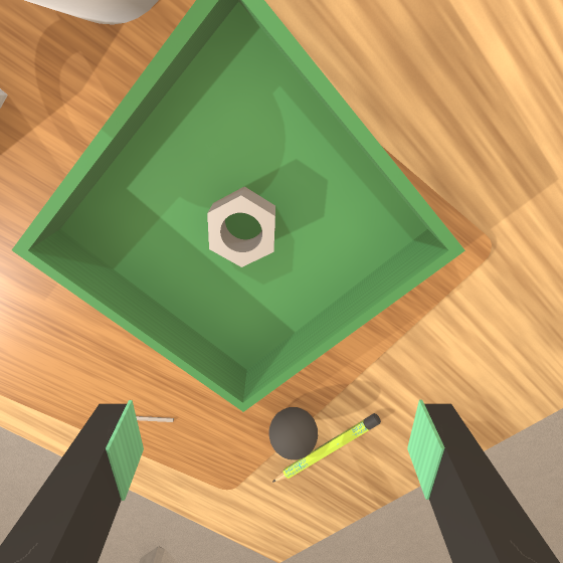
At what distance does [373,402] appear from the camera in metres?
0.316

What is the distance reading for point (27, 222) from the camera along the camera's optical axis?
0.237m

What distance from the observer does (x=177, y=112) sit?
8.01 inches

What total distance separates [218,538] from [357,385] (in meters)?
2.275

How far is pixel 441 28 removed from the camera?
0.190 m

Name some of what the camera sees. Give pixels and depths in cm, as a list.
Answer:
- nut [232, 243]: 22.8 cm
- tray [211, 149]: 21.3 cm
- pencil [330, 446]: 33.1 cm
- ball [293, 433]: 28.2 cm

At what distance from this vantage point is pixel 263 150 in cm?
21.3

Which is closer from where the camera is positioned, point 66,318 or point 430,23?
point 430,23

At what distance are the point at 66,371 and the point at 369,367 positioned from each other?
0.243 m

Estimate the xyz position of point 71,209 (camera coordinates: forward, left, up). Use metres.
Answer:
(0.221, 0.125, 0.043)

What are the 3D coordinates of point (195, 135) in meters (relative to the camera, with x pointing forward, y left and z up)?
(0.209, 0.049, 0.083)

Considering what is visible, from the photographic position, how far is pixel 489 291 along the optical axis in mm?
264

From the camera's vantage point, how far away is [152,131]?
208 millimetres

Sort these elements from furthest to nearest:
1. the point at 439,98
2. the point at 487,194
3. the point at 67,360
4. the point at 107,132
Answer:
the point at 67,360 > the point at 487,194 > the point at 439,98 > the point at 107,132

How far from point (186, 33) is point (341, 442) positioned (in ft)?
1.031

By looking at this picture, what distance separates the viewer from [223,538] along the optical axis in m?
2.081

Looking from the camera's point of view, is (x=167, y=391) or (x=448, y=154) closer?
(x=448, y=154)

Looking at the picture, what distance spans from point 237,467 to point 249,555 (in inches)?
91.10
